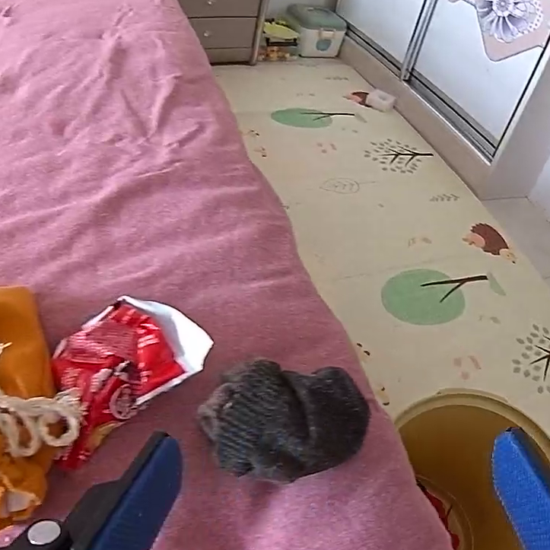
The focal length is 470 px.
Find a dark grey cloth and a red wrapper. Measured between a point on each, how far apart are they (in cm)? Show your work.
Dark grey cloth: pixel (278, 425), depth ≈ 18.2 cm
Red wrapper: pixel (122, 357), depth ≈ 20.2 cm
Offset across the image ≈ 8.1 cm
Depth offset = 20.2 − 18.2 = 2.0 cm
Distance = √(offset across the image² + depth offset²) = √(8.1² + 2.0²) = 8.3 cm
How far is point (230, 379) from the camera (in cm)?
20.2
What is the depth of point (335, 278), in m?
1.02
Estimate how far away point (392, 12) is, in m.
1.49
